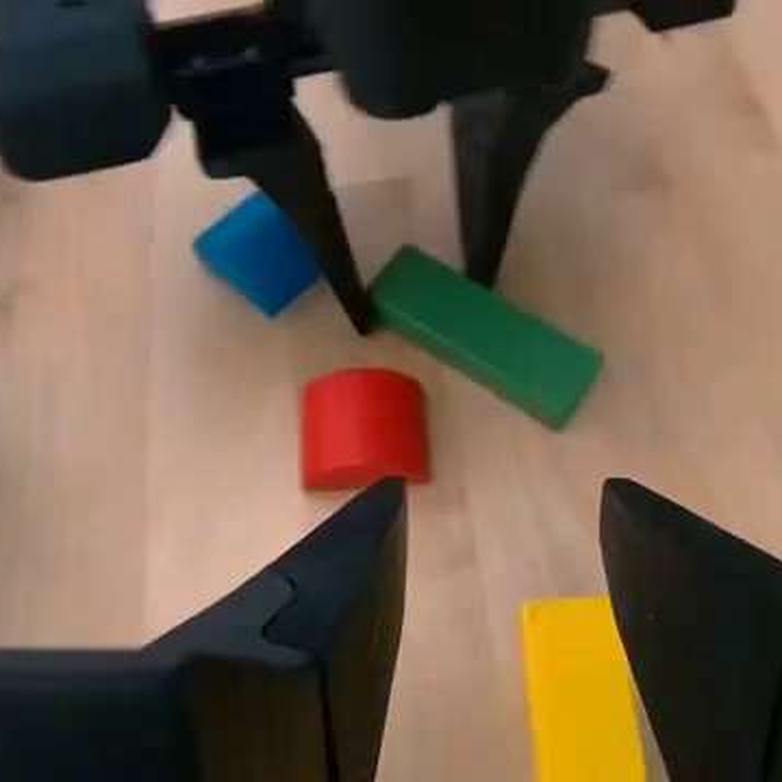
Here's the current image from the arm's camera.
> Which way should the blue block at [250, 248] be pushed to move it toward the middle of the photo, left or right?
Right.
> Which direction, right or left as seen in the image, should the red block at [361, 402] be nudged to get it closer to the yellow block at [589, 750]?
Right.
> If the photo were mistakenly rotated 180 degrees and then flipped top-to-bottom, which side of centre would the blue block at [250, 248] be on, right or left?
Right.
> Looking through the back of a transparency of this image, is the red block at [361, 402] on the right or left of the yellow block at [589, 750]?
Right.
